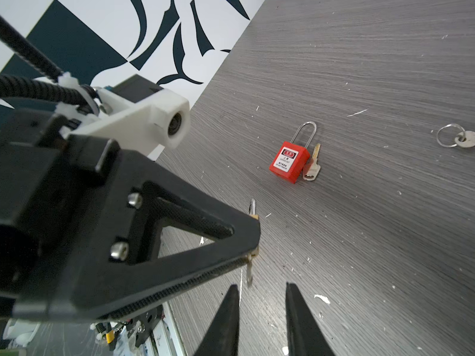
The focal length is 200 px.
**Question:** Width across the red safety padlock, please.
**Answer:** Approximately 4.0 centimetres.

**Question:** What's the z-distance of the thin key at pixel <473, 138> from the camera?
**Answer:** Approximately 18.3 centimetres.

**Question:** What distance is the red safety padlock from the camera at?
**Answer:** Approximately 27.0 centimetres.

